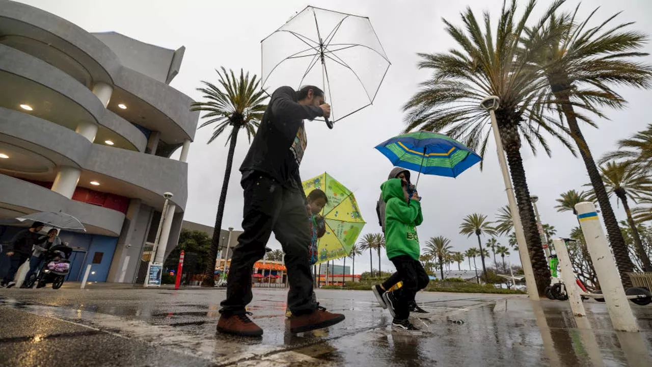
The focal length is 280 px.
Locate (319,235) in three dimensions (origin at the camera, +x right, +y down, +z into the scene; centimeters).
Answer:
(-9, 78, 423)

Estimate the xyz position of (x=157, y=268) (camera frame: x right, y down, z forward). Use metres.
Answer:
(-8.87, 4.46, 14.89)

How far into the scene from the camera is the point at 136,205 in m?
20.7

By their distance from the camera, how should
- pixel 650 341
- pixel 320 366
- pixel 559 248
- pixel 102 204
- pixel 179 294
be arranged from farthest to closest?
pixel 102 204 > pixel 179 294 > pixel 559 248 > pixel 650 341 > pixel 320 366

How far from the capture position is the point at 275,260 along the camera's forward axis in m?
58.9

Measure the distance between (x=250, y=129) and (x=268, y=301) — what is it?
15454mm

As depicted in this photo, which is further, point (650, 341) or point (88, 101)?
point (88, 101)

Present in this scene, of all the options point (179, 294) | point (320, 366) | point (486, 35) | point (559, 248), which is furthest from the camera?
point (486, 35)

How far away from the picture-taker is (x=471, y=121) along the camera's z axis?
1212 centimetres

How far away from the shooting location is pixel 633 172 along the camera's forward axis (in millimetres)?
18781

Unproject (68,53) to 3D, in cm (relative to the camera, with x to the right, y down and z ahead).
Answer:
(-1524, -767, 1677)

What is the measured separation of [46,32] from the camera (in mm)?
15633

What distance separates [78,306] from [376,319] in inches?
120

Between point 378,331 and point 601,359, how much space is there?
123 cm

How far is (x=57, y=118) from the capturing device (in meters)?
17.4

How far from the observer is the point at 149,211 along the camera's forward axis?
2189cm

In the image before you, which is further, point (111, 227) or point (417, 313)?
point (111, 227)

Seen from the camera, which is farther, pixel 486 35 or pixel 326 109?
pixel 486 35

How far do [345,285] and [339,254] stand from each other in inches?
1097

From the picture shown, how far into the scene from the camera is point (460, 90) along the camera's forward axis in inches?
447

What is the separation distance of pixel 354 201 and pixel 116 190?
19074mm

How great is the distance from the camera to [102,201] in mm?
19641

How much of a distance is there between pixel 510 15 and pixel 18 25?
2372 centimetres
